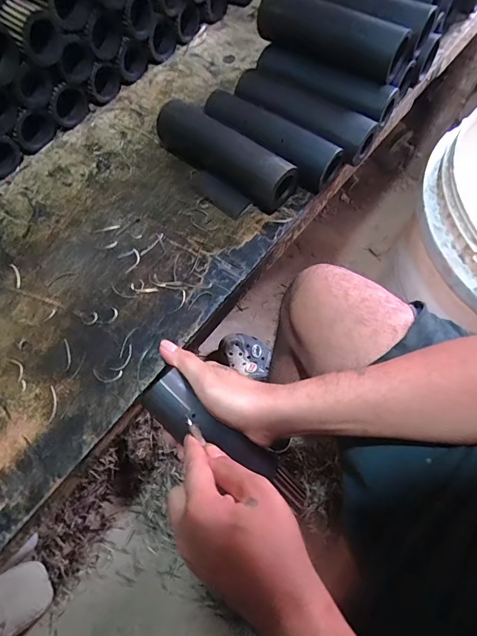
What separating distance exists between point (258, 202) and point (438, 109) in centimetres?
71.2

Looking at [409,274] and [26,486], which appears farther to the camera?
[409,274]

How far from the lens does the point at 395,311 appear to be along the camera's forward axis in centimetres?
41.3

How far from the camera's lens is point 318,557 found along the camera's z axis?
65.5cm

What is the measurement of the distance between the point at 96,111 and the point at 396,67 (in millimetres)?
392

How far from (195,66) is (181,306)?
38.7cm

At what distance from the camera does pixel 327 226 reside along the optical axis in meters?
1.037

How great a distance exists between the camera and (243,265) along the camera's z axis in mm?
427

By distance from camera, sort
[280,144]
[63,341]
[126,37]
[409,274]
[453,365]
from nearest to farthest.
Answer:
1. [453,365]
2. [63,341]
3. [280,144]
4. [126,37]
5. [409,274]

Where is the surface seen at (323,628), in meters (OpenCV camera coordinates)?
(0.050, 0.184, 0.229)

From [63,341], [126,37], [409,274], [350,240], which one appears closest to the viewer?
[63,341]

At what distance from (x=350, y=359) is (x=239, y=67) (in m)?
0.446

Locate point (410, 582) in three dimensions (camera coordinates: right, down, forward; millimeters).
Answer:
(142, 217, 318)

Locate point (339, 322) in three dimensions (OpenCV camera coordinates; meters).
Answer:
(0.107, 0.005, 0.410)

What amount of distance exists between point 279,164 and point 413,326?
222 millimetres

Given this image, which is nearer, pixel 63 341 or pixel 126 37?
pixel 63 341

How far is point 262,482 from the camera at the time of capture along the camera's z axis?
11.13 inches

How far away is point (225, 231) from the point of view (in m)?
0.444

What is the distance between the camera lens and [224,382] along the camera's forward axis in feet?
1.157

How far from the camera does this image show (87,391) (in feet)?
1.233

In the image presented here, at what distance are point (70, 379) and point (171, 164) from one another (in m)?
0.286

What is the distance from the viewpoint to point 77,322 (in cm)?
40.5
